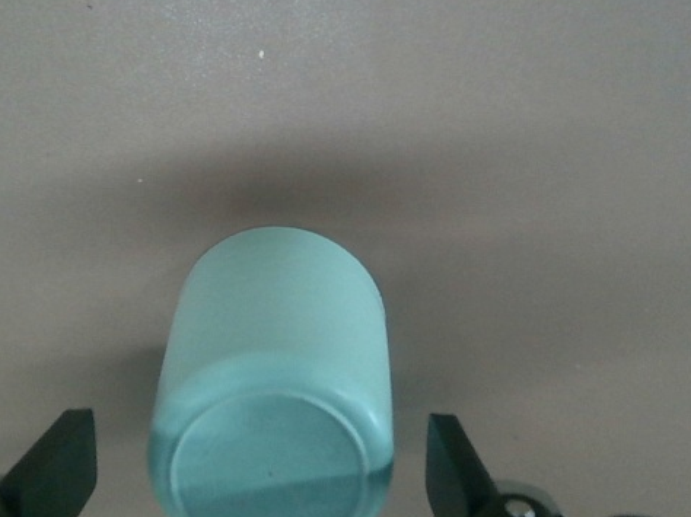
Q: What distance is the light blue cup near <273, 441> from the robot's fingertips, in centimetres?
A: Approx. 4 cm
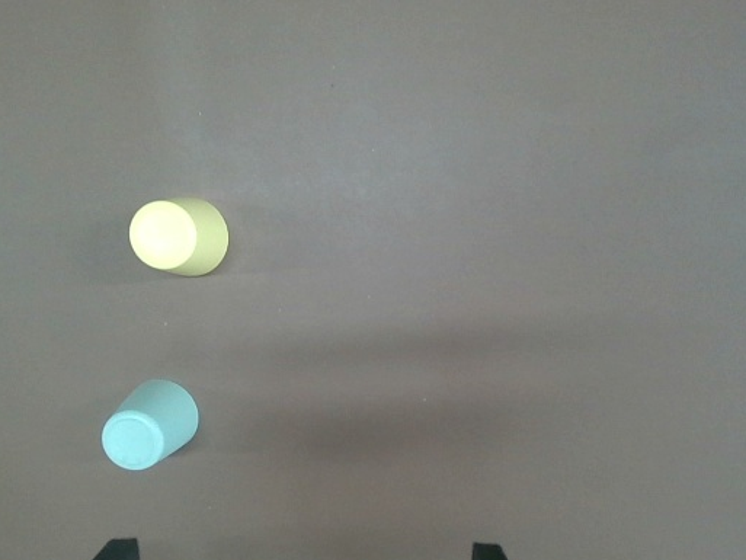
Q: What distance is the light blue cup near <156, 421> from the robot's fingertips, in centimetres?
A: Approx. 38 cm
